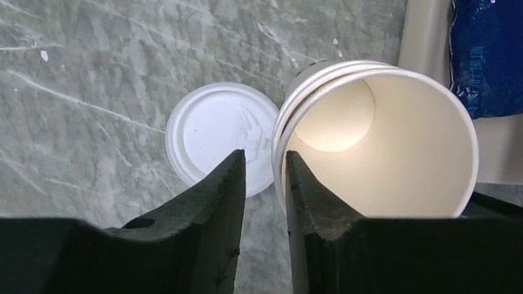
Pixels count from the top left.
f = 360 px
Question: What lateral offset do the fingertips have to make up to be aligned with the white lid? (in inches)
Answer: 1.5 to the left

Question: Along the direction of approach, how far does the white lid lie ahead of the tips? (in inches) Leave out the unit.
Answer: 3.7

